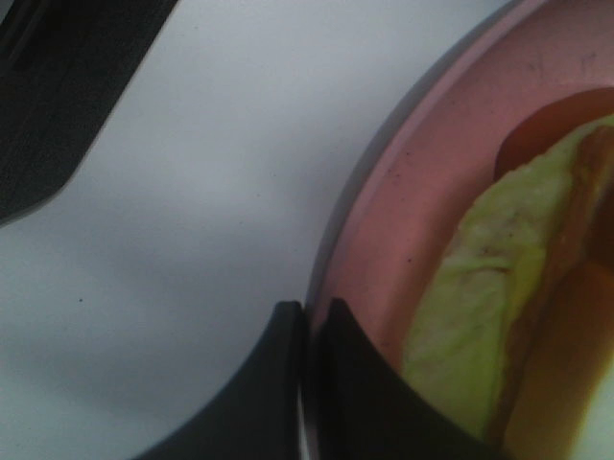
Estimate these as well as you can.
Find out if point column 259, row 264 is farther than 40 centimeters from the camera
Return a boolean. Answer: False
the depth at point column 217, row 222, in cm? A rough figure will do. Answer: 22 centimeters.
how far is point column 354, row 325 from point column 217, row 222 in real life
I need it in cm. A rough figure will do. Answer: 13 centimeters.
